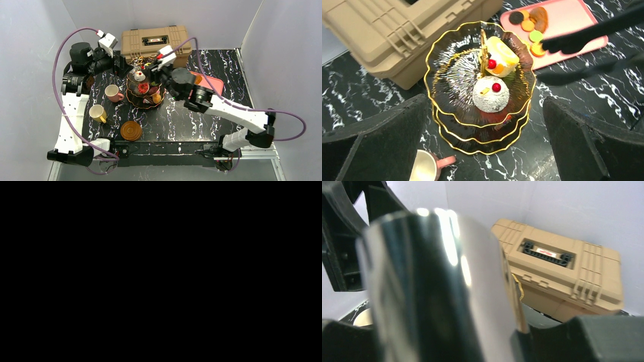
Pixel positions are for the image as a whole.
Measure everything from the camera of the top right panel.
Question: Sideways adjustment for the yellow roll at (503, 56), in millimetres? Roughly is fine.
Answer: Right: 25mm

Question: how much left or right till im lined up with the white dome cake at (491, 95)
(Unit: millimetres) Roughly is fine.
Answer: Right: 8mm

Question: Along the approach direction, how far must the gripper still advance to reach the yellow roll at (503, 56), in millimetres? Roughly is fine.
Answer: 116mm

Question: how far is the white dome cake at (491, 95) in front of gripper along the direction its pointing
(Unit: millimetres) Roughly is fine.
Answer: 73mm

